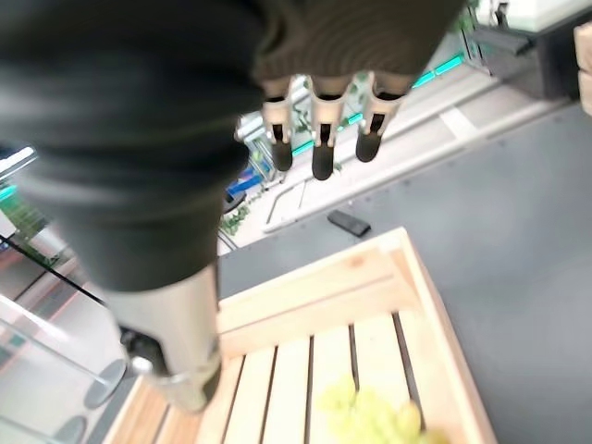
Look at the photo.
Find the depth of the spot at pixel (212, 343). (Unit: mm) 90mm
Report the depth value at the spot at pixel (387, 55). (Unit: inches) 2.8in
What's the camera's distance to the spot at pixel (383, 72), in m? 0.077m
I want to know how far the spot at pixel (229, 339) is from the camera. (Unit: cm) 38.2cm
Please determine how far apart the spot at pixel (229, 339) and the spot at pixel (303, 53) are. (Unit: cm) 37.1cm
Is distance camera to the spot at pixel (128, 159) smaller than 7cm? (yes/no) yes
